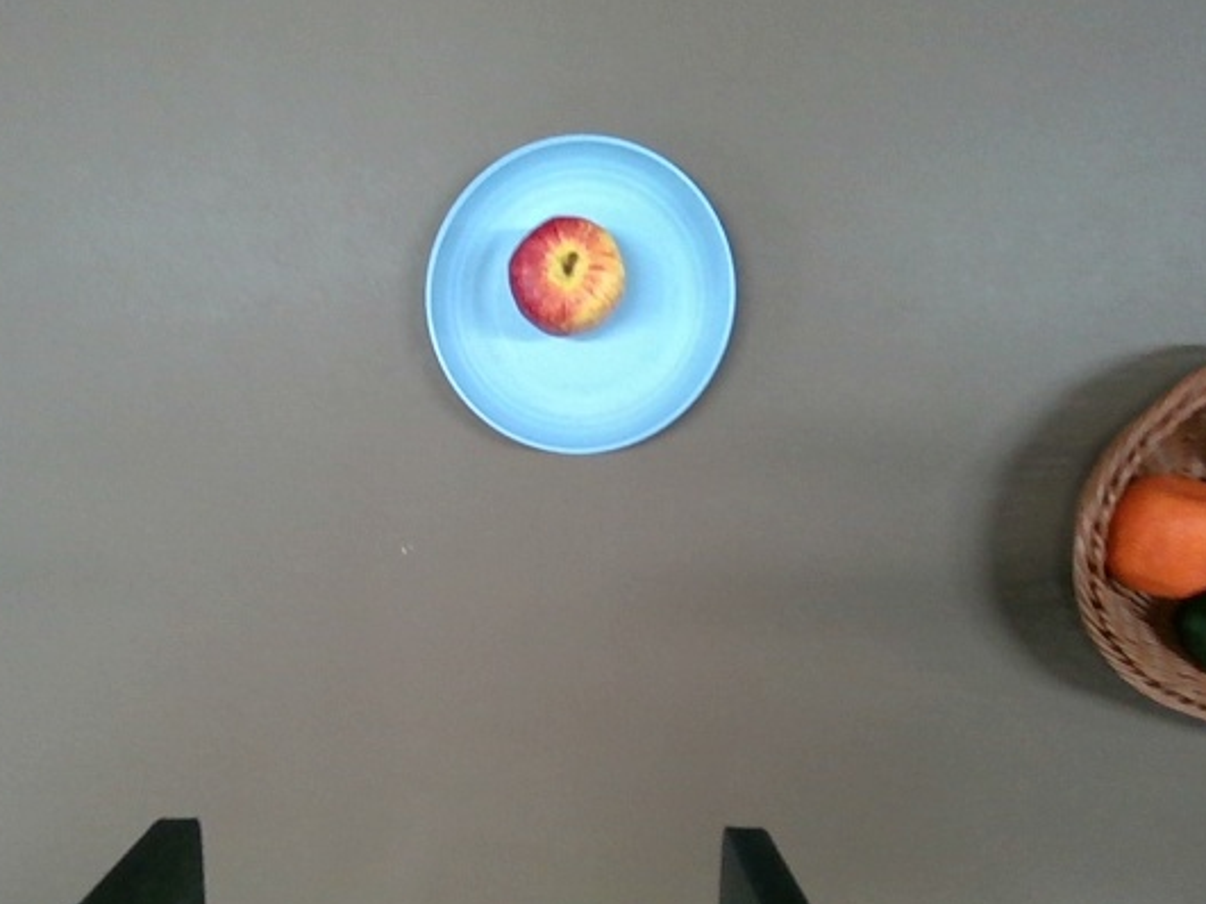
How wide must the gripper open to fit around the pale blue plate?

approximately 201 mm

How far is the oval wicker basket at x=1107, y=584 away from the red apple at x=566, y=278?

approximately 397 mm

